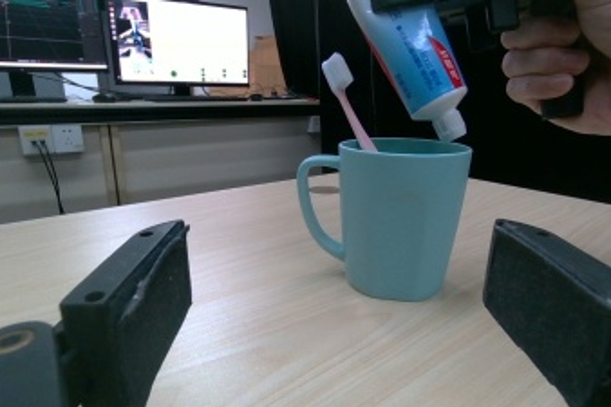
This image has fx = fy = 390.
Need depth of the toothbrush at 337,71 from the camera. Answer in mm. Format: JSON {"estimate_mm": 293}
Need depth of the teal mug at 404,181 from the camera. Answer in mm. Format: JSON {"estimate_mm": 232}
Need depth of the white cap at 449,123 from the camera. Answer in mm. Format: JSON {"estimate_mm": 246}
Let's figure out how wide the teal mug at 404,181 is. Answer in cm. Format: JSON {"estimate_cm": 10.8}
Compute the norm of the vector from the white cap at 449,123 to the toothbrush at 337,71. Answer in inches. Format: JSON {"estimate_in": 3.8}
